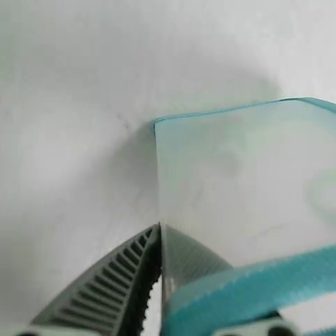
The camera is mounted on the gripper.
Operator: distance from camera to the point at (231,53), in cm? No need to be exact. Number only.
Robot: 28
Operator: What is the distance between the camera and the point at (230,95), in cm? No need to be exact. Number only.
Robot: 28
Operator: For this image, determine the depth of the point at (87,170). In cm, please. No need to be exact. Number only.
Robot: 28
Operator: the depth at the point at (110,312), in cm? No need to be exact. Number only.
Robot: 9
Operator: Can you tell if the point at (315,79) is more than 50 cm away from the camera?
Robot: no
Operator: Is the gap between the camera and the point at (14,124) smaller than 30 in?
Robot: yes
